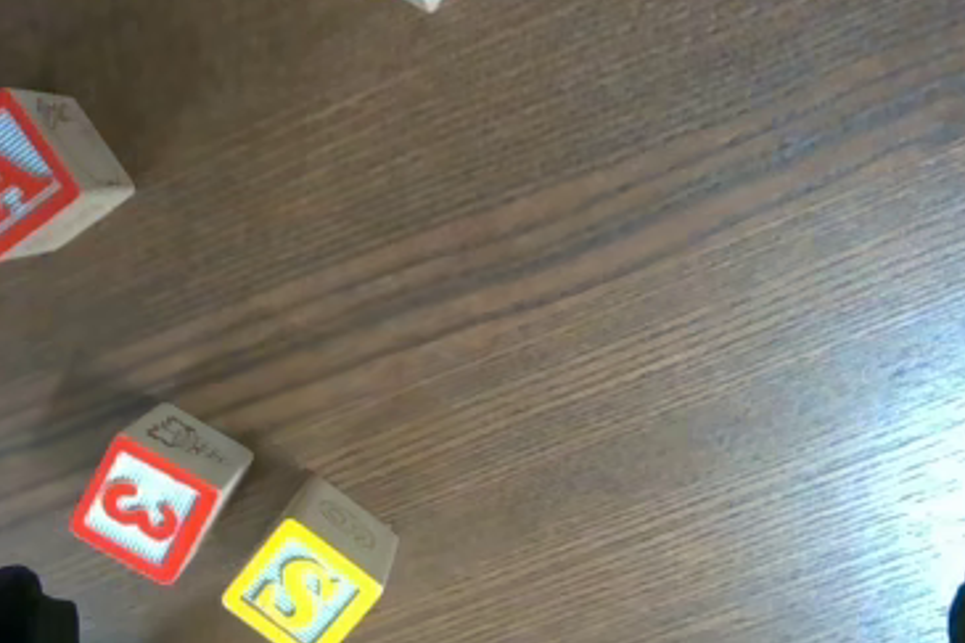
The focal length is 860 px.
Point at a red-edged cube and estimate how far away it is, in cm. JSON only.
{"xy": [173, 467], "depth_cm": 21.0}
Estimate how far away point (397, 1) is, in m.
0.22
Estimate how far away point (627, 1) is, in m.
0.22
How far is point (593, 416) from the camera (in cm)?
23.5
